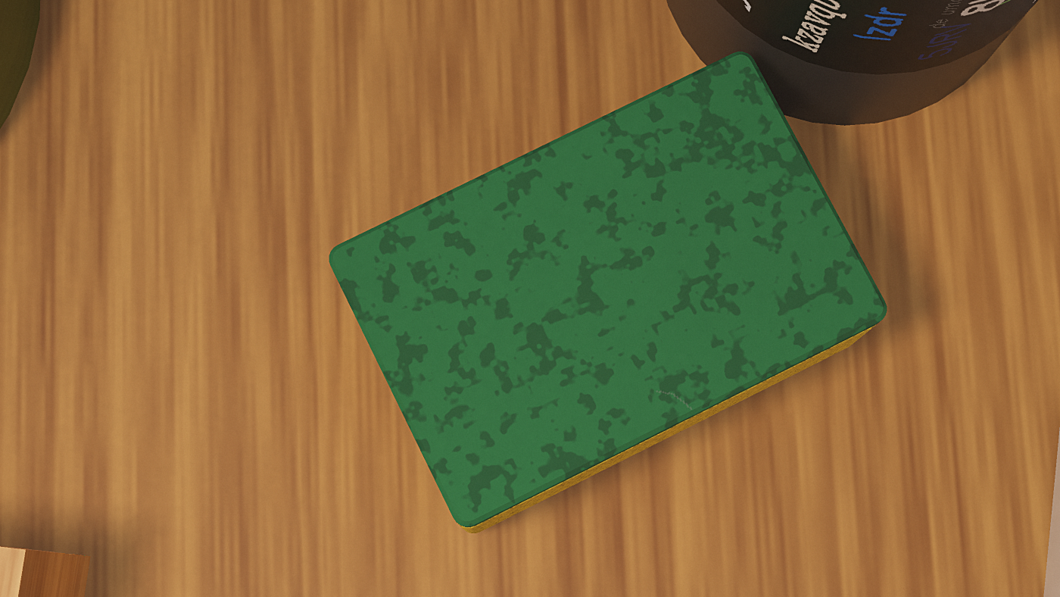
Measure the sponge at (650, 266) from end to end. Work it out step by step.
Real size ≈ 10.0 cm
Opposite edges: (393, 395), (820, 182)
Size in the image = √((820 - 393)² + (395 - 182)²) = 477 px
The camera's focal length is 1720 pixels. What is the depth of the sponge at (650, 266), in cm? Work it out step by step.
Depth = focal length × real size / size in the image = 1720 × 10.0 / 477 = 36.1 cm
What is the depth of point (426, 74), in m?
0.407
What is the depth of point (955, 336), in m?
0.396
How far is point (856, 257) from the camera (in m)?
0.359
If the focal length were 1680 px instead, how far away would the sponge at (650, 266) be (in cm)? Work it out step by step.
Depth = focal length × real size / size in the image = 1680 × 10.0 / 477 = 35.2 cm
